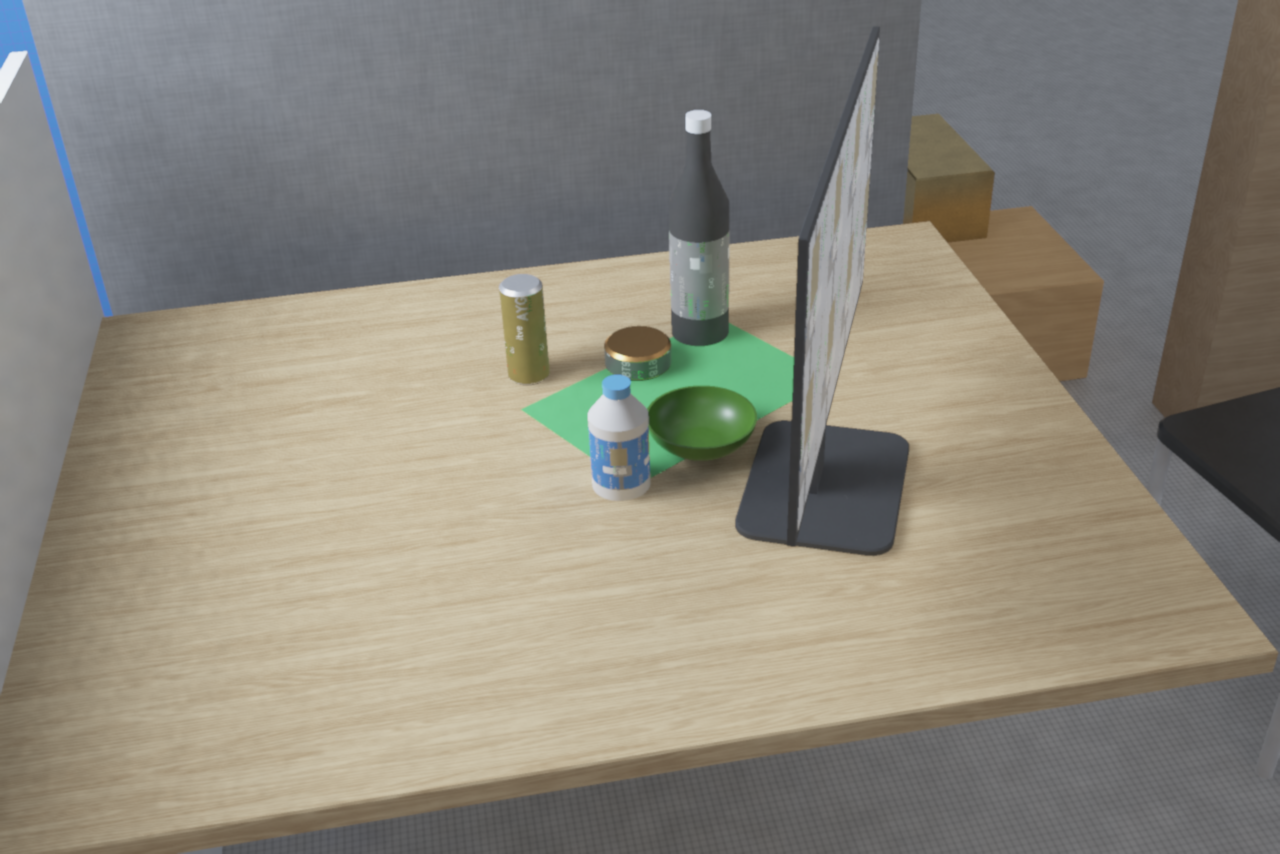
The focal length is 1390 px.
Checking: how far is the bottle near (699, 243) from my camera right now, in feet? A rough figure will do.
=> Depth: 6 feet.
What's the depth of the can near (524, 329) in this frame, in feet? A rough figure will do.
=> The can near (524, 329) sits about 6 feet away.
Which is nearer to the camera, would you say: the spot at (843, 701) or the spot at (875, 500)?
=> I'd say the spot at (843, 701).
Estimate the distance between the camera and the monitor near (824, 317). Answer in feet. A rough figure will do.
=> It's about 4 feet away.
